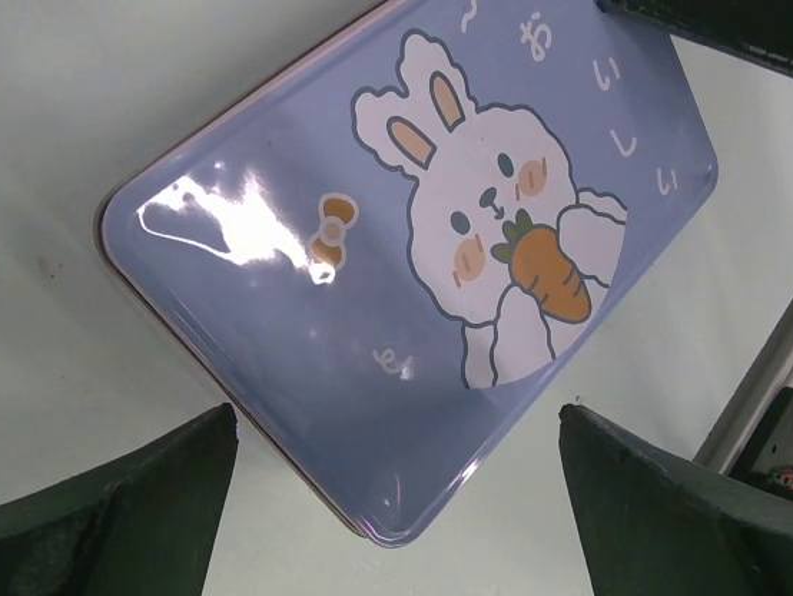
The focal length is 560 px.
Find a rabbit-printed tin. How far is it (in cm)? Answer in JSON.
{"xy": [385, 247], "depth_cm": 14.5}
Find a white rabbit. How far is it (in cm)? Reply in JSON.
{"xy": [487, 164], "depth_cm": 15.8}
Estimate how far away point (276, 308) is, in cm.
13.2
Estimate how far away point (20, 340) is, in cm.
15.0
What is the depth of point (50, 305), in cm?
15.3
